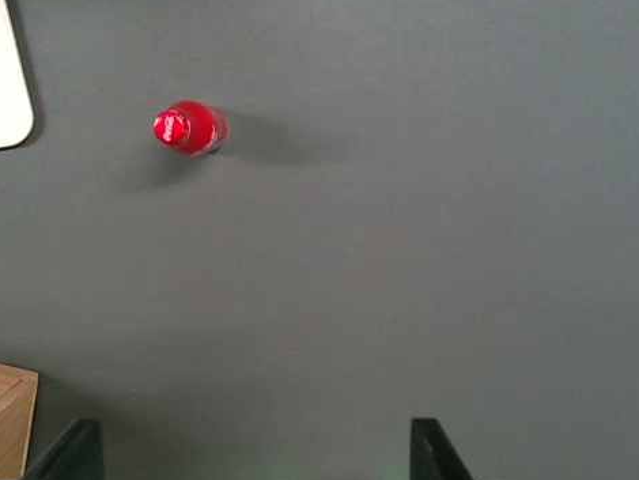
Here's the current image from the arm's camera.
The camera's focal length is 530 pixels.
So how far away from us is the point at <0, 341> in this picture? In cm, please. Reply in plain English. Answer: The depth of the point at <0, 341> is 64.0 centimetres.
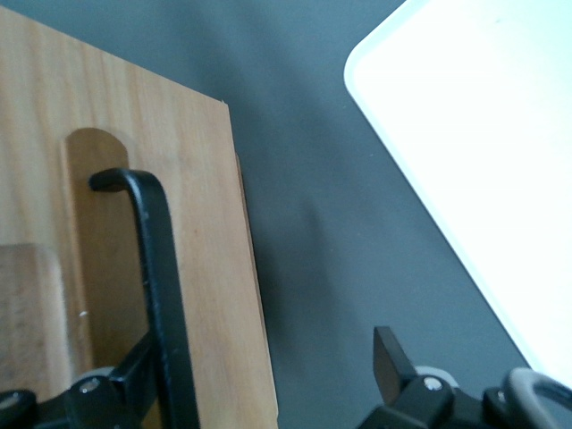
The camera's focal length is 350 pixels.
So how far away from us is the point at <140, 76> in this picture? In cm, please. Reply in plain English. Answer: The depth of the point at <140, 76> is 19.3 centimetres.
